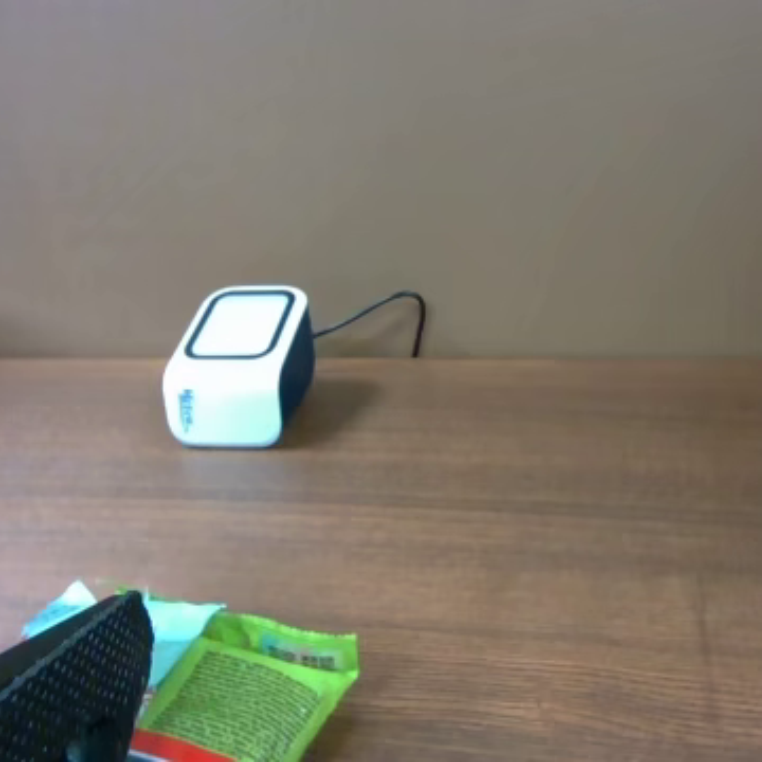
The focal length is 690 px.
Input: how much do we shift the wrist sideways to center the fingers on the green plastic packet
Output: 3.4 inches left
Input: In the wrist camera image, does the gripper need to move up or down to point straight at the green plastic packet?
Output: down
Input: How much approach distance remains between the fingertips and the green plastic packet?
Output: 4.8 inches
